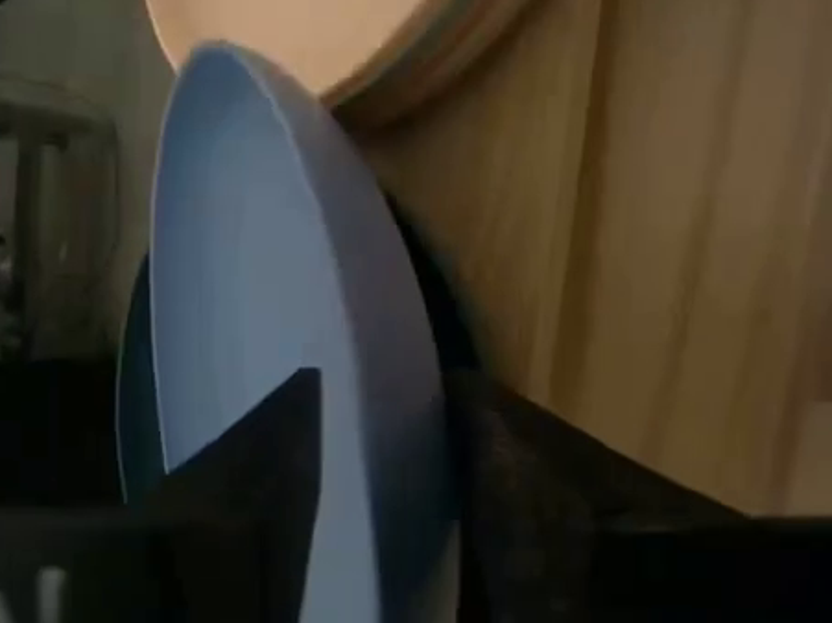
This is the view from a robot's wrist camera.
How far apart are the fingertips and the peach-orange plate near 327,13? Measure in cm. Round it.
14
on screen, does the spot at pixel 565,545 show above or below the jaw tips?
below
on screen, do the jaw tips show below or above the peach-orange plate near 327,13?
below
